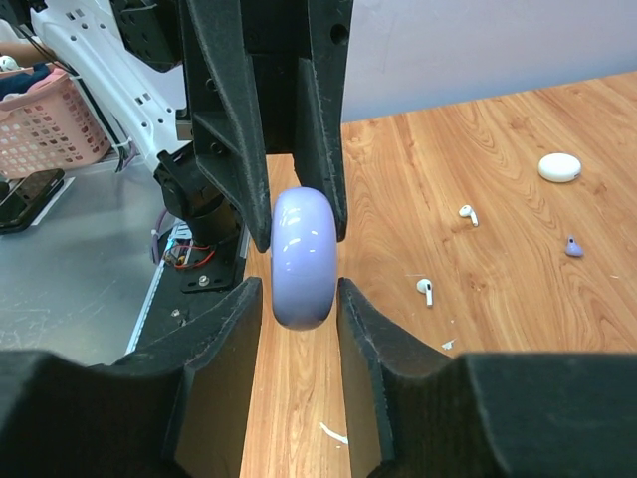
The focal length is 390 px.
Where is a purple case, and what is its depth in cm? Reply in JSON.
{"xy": [304, 239], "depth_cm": 11.4}
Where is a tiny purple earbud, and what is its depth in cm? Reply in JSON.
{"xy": [572, 246], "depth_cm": 42.3}
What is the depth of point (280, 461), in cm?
33.1
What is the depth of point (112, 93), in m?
0.420
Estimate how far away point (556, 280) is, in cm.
40.5
